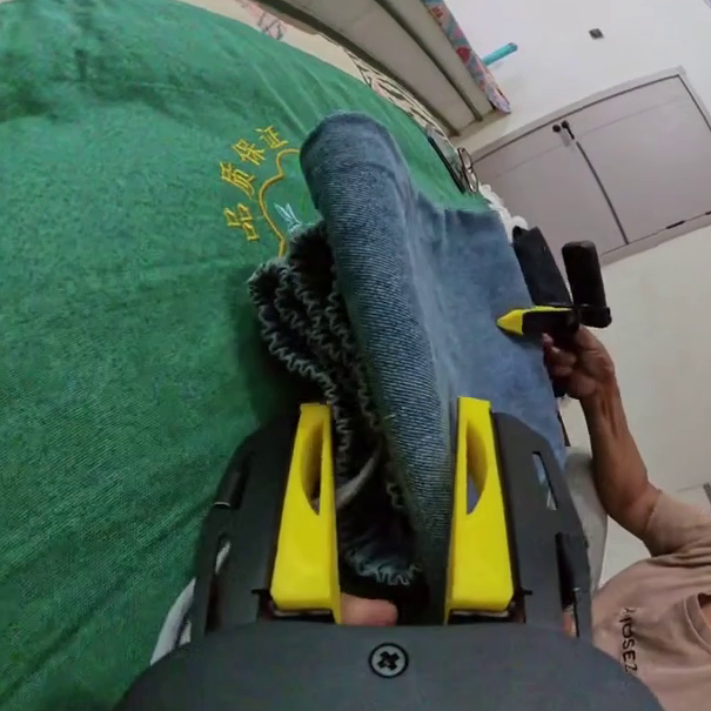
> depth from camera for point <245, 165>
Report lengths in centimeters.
21.0 cm
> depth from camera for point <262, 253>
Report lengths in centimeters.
19.1 cm
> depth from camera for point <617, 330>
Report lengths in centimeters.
190.5 cm
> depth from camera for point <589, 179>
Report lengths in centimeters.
182.8 cm
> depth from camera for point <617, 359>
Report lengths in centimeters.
189.9 cm
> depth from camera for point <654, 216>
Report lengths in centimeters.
166.6 cm
